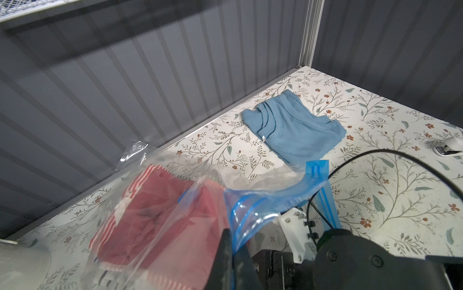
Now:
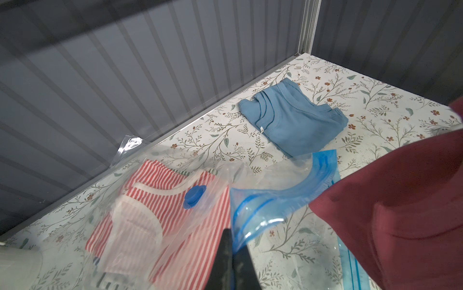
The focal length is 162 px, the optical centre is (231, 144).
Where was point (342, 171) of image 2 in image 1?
[340, 180]
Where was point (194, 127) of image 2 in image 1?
[198, 135]
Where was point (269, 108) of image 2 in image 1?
[271, 118]
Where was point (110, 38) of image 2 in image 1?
[124, 51]
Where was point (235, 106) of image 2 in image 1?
[238, 115]
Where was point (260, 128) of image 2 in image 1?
[261, 137]
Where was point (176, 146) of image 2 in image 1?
[181, 152]
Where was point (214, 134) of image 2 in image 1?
[218, 142]
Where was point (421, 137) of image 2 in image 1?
[416, 149]
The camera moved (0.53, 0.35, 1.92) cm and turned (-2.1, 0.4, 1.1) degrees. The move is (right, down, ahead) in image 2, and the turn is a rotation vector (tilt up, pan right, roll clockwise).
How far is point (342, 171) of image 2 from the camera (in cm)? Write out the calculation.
Same point in image 1: (340, 180)
Lens distortion: small
Without the rotation = (340, 180) rotated by (2.1, -0.4, -1.1) degrees = (338, 172)
Disparity in x = 338 - 342 = -4 px, too small to triangulate
Depth by eye ≈ 34.9 cm
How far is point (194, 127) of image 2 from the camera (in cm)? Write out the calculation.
Same point in image 1: (198, 135)
Lens distortion: small
Without the rotation = (198, 135) rotated by (2.1, -0.4, -1.1) degrees = (197, 130)
Disparity in x = 197 - 194 = 3 px, too small to triangulate
Depth by eye ≈ 49.5 cm
